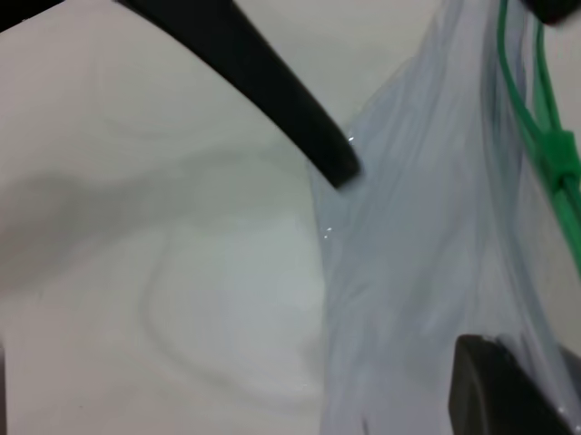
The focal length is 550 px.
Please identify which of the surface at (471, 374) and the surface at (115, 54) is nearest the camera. The surface at (471, 374)
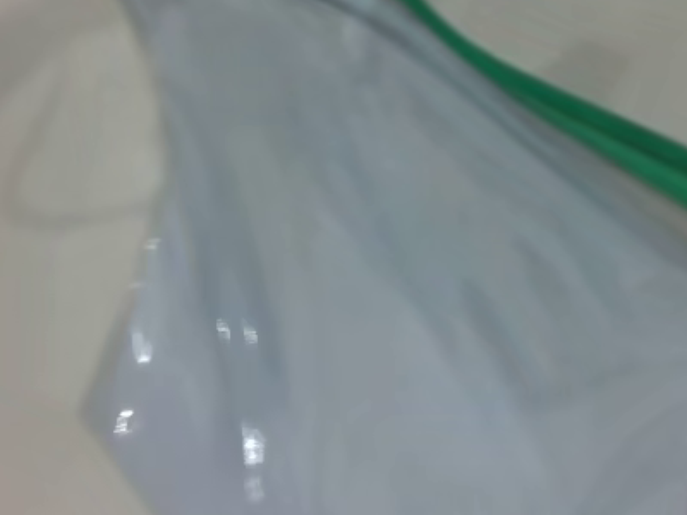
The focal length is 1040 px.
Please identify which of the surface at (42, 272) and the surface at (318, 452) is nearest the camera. The surface at (318, 452)
